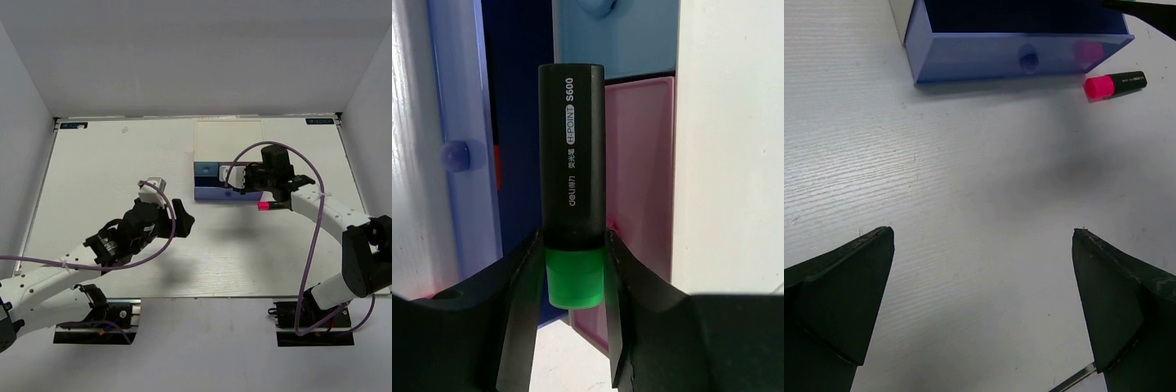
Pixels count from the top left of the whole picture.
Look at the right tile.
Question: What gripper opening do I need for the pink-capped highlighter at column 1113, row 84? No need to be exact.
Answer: Approx. 3 centimeters

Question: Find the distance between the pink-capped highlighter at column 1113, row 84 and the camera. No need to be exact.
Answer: Approx. 40 centimeters

